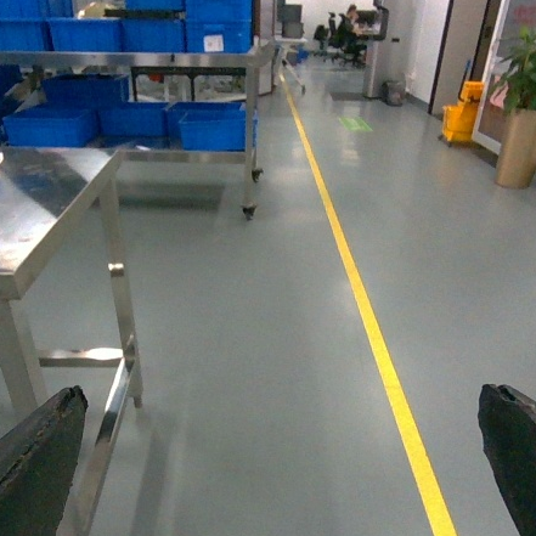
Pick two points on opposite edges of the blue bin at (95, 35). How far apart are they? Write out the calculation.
Real size ≈ 35.1 cm
Edge pixels: (51, 35), (120, 35)
Size in the image = 120 - 51 = 69 px
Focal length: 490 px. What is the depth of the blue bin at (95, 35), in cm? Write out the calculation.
Depth = focal length × real size / size in the image = 490 × 35.1 / 69 = 249.3 cm
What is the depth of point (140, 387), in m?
1.503
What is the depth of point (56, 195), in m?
0.864
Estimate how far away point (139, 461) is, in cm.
133.5
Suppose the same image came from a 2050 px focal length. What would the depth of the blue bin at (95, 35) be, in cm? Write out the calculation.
Depth = focal length × real size / size in the image = 2050 × 35.1 / 69 = 1042.8 cm
